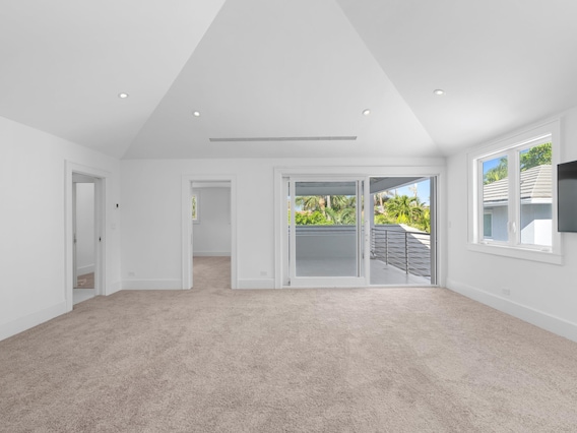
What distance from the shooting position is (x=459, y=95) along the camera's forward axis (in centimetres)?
354

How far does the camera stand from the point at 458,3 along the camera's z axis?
2.40m

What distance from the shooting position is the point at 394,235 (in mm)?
7836

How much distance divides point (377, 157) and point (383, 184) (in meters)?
3.11

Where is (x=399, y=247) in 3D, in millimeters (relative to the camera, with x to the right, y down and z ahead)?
(2841, 791, 7673)

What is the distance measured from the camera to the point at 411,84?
3636 millimetres

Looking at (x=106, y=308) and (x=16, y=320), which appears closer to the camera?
(x=16, y=320)

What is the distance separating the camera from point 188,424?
1.80 m

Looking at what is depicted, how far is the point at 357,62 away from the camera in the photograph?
11.4ft

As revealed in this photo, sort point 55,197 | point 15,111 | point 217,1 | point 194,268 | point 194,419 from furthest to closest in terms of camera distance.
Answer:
point 194,268
point 55,197
point 15,111
point 217,1
point 194,419

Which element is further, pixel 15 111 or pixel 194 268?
pixel 194 268

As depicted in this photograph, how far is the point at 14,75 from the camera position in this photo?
281 cm

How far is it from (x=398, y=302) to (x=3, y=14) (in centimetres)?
523

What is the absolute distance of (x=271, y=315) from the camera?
3.88 m

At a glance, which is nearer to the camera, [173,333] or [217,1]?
[217,1]

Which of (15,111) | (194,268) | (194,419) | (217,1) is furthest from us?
(194,268)

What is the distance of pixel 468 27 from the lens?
2.59 metres

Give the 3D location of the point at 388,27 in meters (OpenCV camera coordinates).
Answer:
(0.97, -1.83, 2.91)

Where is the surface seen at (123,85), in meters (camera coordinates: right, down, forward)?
(-1.93, -1.52, 3.46)

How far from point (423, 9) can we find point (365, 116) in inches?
72.1

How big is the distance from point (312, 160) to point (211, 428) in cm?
440

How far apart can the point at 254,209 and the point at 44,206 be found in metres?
2.98

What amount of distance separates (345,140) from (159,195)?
3.43 metres
